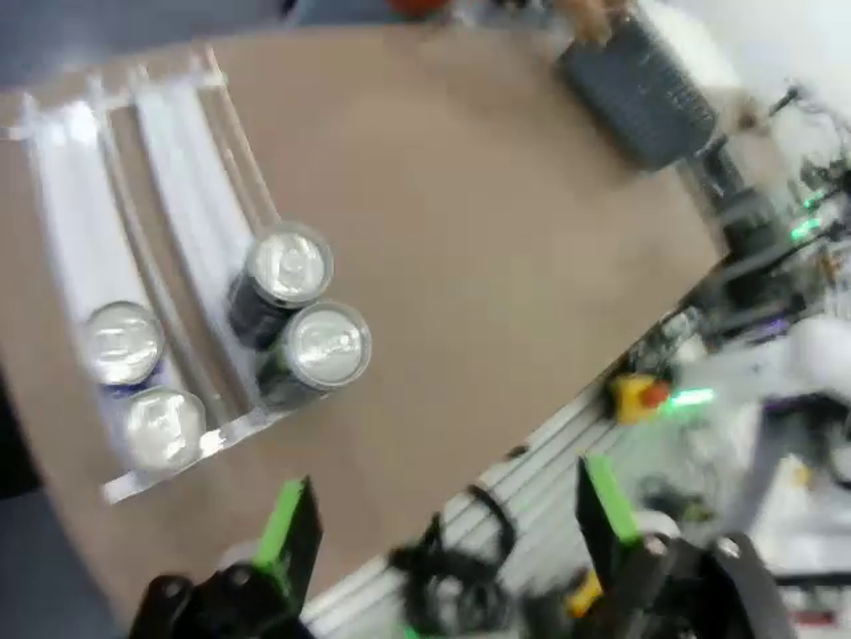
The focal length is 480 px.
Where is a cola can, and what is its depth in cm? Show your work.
Location: (306, 310)
Opposite edges: (295, 316), (328, 393)
Size in pixels = sqrt((328 - 295)**2 + (393 - 316)**2) = 84 px
Physical size ~ 5.1 cm
Distance from the camera = focal length * physical size / size in pixels = 480 * 5.1 / 84 = 29.1 cm
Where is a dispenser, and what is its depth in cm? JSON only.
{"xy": [172, 147], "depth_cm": 40.1}
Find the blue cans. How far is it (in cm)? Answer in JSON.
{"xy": [138, 384], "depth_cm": 23.7}
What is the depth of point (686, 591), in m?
0.09
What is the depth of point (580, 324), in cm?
62.8
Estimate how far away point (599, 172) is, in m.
0.76
